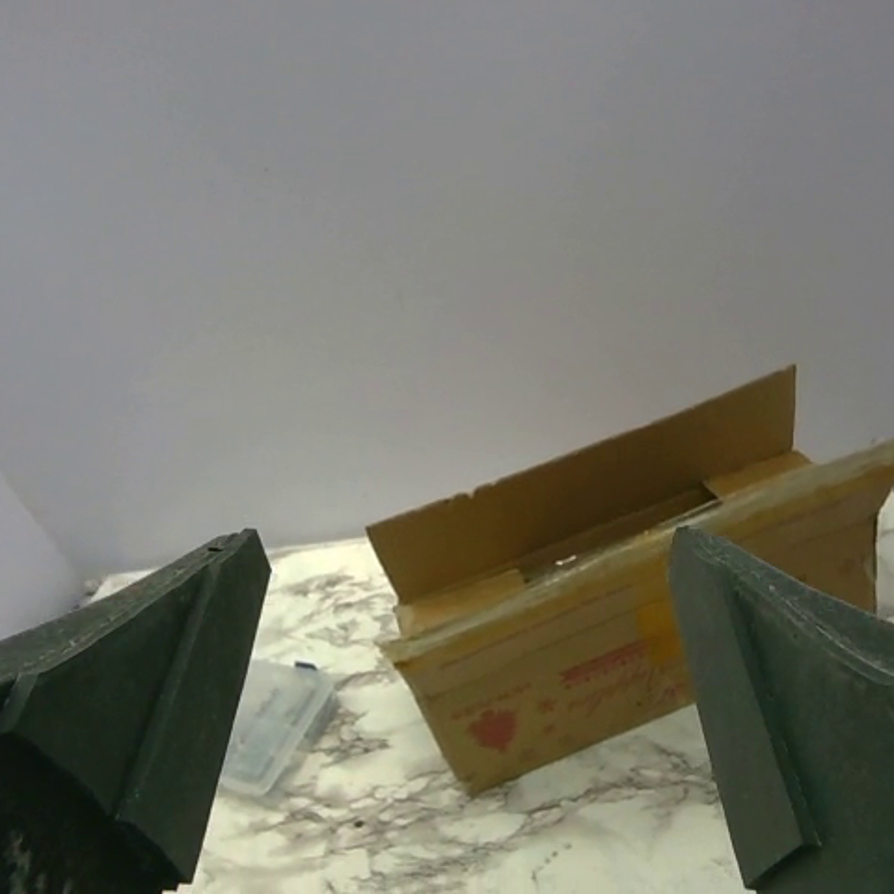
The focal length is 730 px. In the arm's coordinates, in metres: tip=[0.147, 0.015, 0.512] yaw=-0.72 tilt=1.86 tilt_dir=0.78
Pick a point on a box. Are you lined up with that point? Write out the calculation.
Box: at (537, 647)
Spot straight below the gripper: below the image
Gap right in the image ≈ -0.047 m
Gap up in the image ≈ 0.287 m
Image right, in the arm's axes = (cos(yaw), sin(yaw)) = (cos(-0.72), sin(-0.72)) = (0.752, -0.659)
Image up, in the arm's axes = (-sin(yaw), cos(yaw)) = (0.659, 0.752)
Move = gap right · image right + gap up · image up = -0.047 · (0.752, -0.659) + 0.287 · (0.659, 0.752) = (0.154, 0.247) m
Goal = tip + move = (0.147, 0.015) + (0.154, 0.247) = (0.301, 0.262) m
Length of the move = √(0.154² + 0.247²) = 0.291 m
Lined up (within 0.02 m)? 0.291 ≥ 0.02, so no
